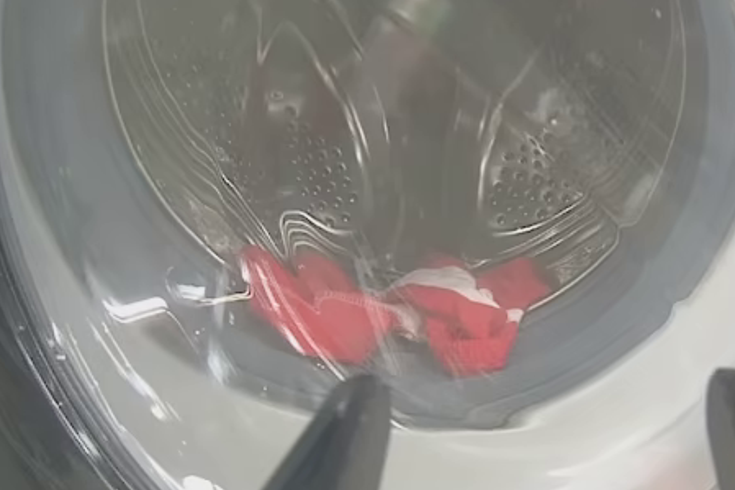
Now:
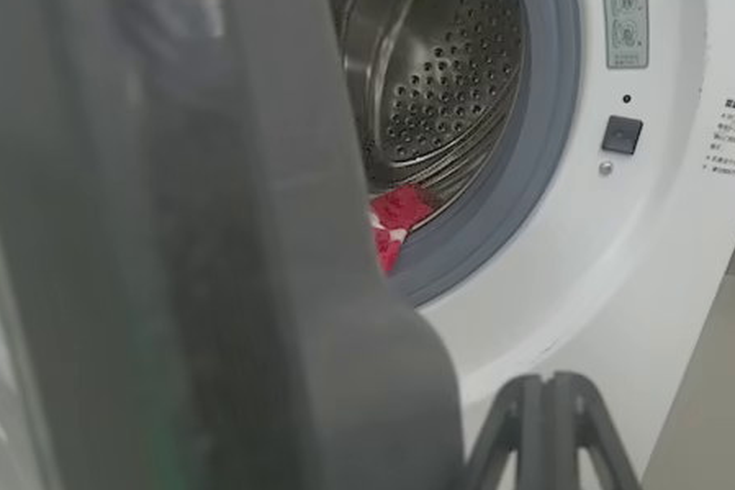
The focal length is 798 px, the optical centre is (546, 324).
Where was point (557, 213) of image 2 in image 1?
[705, 291]
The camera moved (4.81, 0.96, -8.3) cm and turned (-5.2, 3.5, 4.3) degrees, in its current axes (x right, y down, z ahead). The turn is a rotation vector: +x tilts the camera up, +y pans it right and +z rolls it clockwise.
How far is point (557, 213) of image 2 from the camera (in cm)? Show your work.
In image 1: (705, 291)
Lens distortion: small
With the camera's turn undone = (705, 291) rotated by (5.2, -3.5, -4.3) degrees = (650, 209)
Shift in x = 650 − 557 = 93 px
Pixels from centre = 650 − 546 = 104 px
Depth = (focal length × move right − pixels from centre × move ahead) ÷ shift = (798 × 4.81 − 104 × (-8.3)) ÷ 93 = (3838.38 − (-863.2)) ÷ 93 = 4701.58 ÷ 93 = 50.6 cm
